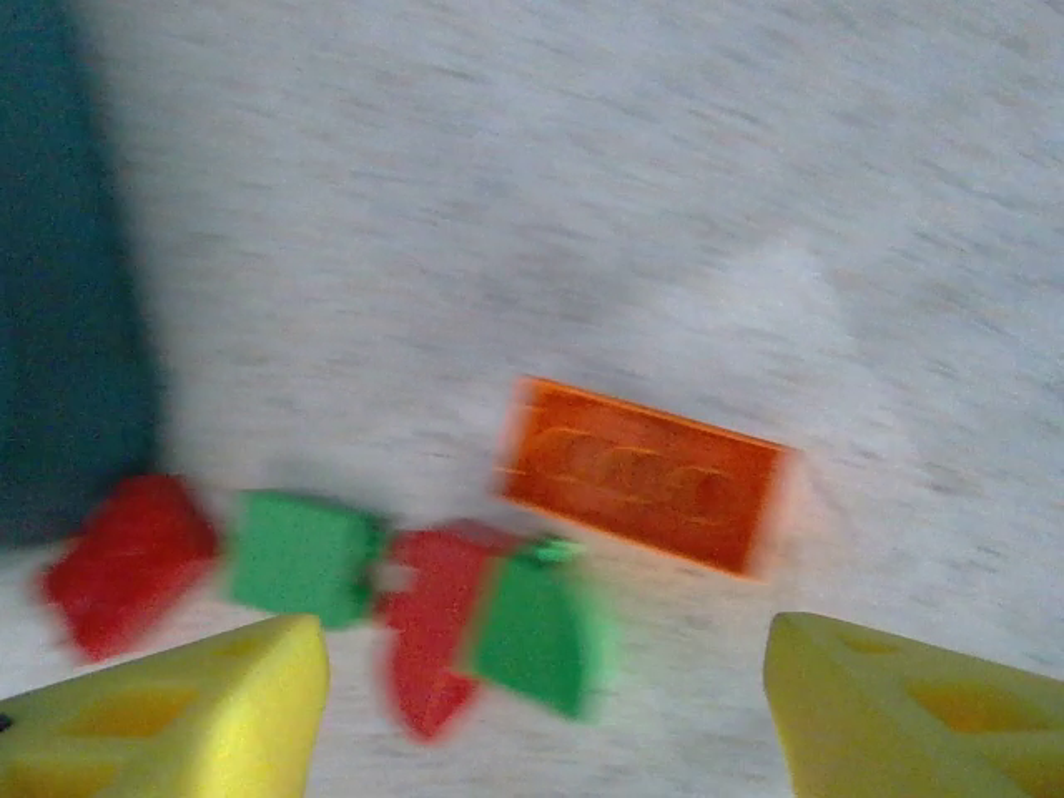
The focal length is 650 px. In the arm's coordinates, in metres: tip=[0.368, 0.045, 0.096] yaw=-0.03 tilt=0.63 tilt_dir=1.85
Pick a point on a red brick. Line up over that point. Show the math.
Red brick: at (429, 624)
Going straight down, the gripper lands at: (596, 592)
Gap right in the image ≈ -0.038 m
Gap up in the image ≈ -0.008 m
Image right, in the arm's axes = (cos(yaw), sin(yaw)) = (cos(-0.03), sin(-0.03)) = (1.000, -0.030)
Image up, in the arm's axes = (-sin(yaw), cos(yaw)) = (0.030, 1.000)
Move = gap right * image right + gap up * image up = -0.038 * (1.000, -0.030) + (-0.008) * (0.030, 1.000) = (-0.038, -0.007) m
New position = tip + move = (0.368, 0.045) + (-0.038, -0.007) = (0.330, 0.038) m
Distance to move = sqrt((-0.038)^2 + (-0.007)^2) = 0.039 m
Lined up to begin with (within 0.02 m)? 0.039 >= 0.02, so no
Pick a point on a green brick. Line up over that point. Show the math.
Green brick: at (536, 632)
Going straight down, the gripper lands at: (596, 592)
Gap right in the image ≈ -0.013 m
Gap up in the image ≈ -0.009 m
Image right, in the arm's axes = (cos(yaw), sin(yaw)) = (cos(-0.03), sin(-0.03)) = (1.000, -0.030)
Image up, in the arm's axes = (-sin(yaw), cos(yaw)) = (0.030, 1.000)
Move = gap right * image right + gap up * image up = -0.013 * (1.000, -0.030) + (-0.009) * (0.030, 1.000) = (-0.013, -0.009) m
New position = tip + move = (0.368, 0.045) + (-0.013, -0.009) = (0.355, 0.036) m
Distance to move = sqrt((-0.013)^2 + (-0.009)^2) = 0.016 m
Lined up to begin with (within 0.02 m)? 0.016 < 0.02, so yes
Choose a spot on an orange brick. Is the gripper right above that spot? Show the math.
Orange brick: at (645, 474)
Going straight down, the gripper lands at: (596, 592)
Gap right in the image ≈ 0.012 m
Gap up in the image ≈ 0.026 m
Image right, in the arm's axes = (cos(yaw), sin(yaw)) = (cos(-0.03), sin(-0.03)) = (1.000, -0.030)
Image up, in the arm's axes = (-sin(yaw), cos(yaw)) = (0.030, 1.000)
Move = gap right * image right + gap up * image up = 0.012 * (1.000, -0.030) + 0.026 * (0.030, 1.000) = (0.013, 0.026) m
New position = tip + move = (0.368, 0.045) + (0.013, 0.026) = (0.381, 0.071) m
Distance to move = sqrt(0.013^2 + 0.026^2) = 0.029 m
Lined up (within 0.02 m)? 0.029 >= 0.02, so no
